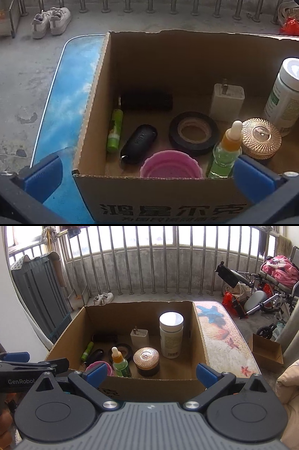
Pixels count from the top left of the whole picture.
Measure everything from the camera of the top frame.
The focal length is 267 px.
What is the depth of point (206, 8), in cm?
162.3
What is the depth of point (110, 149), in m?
0.309
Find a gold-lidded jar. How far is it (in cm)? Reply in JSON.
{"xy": [262, 137], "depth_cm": 28.3}
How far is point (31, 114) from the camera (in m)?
0.956
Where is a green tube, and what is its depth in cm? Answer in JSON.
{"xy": [115, 130], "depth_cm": 32.6}
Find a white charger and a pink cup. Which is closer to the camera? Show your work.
White charger: pixel (227, 97), depth ≈ 32.8 cm
Pink cup: pixel (170, 166), depth ≈ 28.5 cm
Compare the depths: 28.5 < 32.8
Answer: pink cup
